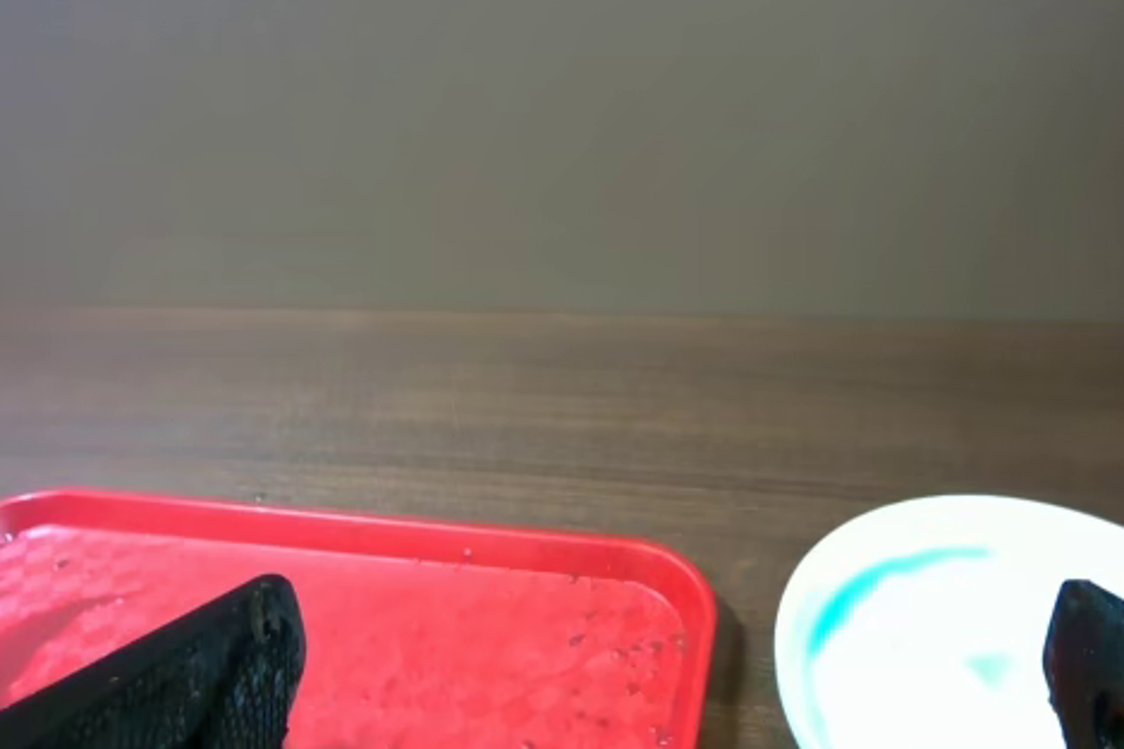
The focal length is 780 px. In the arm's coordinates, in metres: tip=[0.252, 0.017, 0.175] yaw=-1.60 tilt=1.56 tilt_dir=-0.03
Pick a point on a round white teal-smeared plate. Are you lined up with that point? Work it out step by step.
Round white teal-smeared plate: pixel (917, 597)
Spot straight below the gripper: below the image
Error right in the image ≈ 0.099 m
Error up in the image ≈ 0.187 m
Image right, in the arm's axes = (cos(yaw), sin(yaw)) = (cos(-1.60), sin(-1.60)) = (-0.029, -1.000)
Image up, in the arm's axes = (-sin(yaw), cos(yaw)) = (1.000, -0.029)
Move = error right · image right + error up · image up = 0.099 · (-0.029, -1.000) + 0.187 · (1.000, -0.029) = (0.184, -0.104) m
Target = tip + move = (0.252, 0.017) + (0.184, -0.104) = (0.436, -0.087) m
Length of the move = √(0.184² + (-0.104)²) = 0.211 m
Lined up (within 0.02 m)? 0.211 ≥ 0.02, so no
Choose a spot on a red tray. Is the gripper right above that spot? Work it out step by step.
Red tray: pixel (515, 642)
Spot straight below the gripper: below the image
Error right in the image ≈ -0.076 m
Error up in the image ≈ 0.173 m
Image right, in the arm's axes = (cos(yaw), sin(yaw)) = (cos(-1.60), sin(-1.60)) = (-0.029, -1.000)
Image up, in the arm's axes = (-sin(yaw), cos(yaw)) = (1.000, -0.029)
Move = error right · image right + error up · image up = -0.076 · (-0.029, -1.000) + 0.173 · (1.000, -0.029) = (0.175, 0.071) m
Target = tip + move = (0.252, 0.017) + (0.175, 0.071) = (0.427, 0.088) m
Length of the move = √(0.175² + 0.071²) = 0.189 m
Lined up (within 0.02 m)? 0.189 ≥ 0.02, so no
